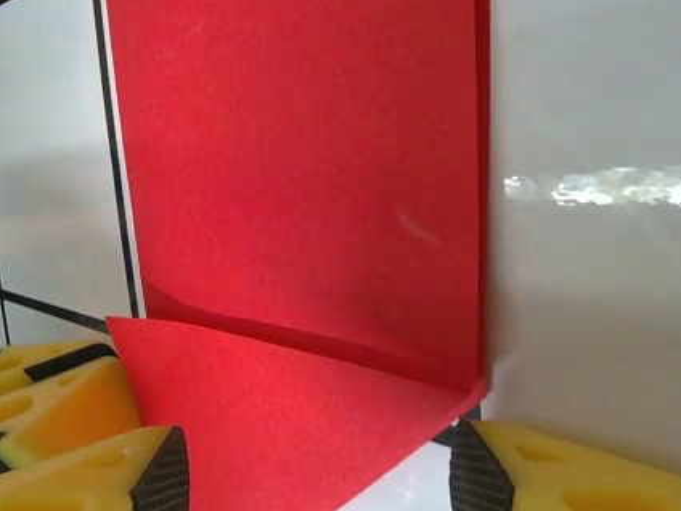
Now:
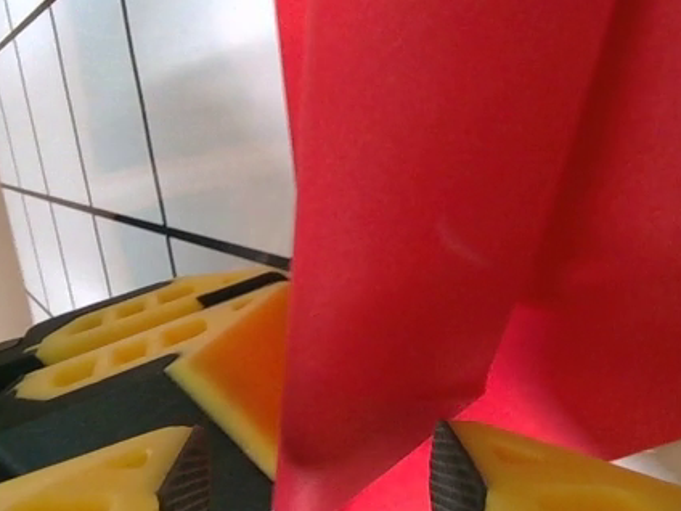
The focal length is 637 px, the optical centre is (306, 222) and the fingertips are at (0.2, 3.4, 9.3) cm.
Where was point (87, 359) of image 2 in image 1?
out of view
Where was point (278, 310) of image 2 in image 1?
[103, 387]
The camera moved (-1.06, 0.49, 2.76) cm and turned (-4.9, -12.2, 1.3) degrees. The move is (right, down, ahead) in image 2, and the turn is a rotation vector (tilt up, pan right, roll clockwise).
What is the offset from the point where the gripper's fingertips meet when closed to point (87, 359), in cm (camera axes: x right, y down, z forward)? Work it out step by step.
Match in image 1: out of view, so can't triangulate
Estimated depth ~ 13.6 cm
Right of the camera = (x - centre x) * depth / focal length = (87 - 306) * 13.6 / 637 = -4.7 cm
Down from the camera = (y - centre y) * depth / focal length = (359 - 222) * 13.6 / 637 = 2.9 cm
Offset = (right, down, depth) - fingertips = (-4.7, 2.9, 13.6) - (0.2, 3.4, 9.3) = (-4.9, -0.5, 4.3) cm
Is that point where the fingertips would close? no
